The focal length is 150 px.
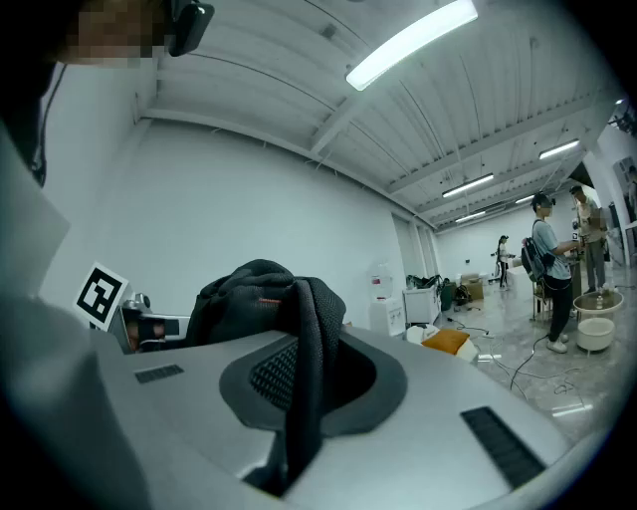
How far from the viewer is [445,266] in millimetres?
4720

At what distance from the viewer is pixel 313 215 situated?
167.3cm

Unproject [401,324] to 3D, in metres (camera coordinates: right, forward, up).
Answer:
(1.007, 1.616, -0.898)

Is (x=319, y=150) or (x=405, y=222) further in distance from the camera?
(x=405, y=222)

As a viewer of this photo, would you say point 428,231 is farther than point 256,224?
Yes

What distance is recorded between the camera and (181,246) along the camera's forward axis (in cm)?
84.9

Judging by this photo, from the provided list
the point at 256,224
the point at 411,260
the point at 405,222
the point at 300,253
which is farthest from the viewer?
the point at 405,222

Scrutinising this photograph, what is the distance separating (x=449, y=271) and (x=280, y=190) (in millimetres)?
6262

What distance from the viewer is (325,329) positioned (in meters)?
0.090

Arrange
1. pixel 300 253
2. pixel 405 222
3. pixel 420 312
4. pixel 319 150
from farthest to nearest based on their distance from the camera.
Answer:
pixel 405 222, pixel 420 312, pixel 319 150, pixel 300 253

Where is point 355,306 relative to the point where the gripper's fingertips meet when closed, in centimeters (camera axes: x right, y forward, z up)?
(44.5, 162.9, -61.3)

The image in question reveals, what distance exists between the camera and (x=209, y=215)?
1.019 meters

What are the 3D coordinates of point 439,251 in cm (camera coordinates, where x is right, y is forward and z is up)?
(461.0, 491.9, -1.3)

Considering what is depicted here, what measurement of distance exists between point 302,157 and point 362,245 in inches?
57.67

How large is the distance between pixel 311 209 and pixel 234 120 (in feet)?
4.133

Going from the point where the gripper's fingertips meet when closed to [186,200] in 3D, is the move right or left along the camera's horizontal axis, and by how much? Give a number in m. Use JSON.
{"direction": "left", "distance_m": 1.031}

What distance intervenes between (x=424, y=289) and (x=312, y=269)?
216.9 centimetres

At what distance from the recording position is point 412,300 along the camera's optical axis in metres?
2.458

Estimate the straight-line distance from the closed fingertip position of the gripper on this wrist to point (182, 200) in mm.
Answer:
1392

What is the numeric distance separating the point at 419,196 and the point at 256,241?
393.4 cm

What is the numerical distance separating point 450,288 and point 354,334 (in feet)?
15.637

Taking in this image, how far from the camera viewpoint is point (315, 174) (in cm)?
187.4

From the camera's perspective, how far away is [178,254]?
2.710 feet

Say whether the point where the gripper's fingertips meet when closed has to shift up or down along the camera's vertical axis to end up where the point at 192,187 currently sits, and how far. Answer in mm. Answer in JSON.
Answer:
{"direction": "up", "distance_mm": 571}

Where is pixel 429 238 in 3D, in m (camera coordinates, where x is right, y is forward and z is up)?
(3.980, 4.758, 0.457)

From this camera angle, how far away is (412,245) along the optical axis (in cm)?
394.6

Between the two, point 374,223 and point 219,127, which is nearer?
point 219,127
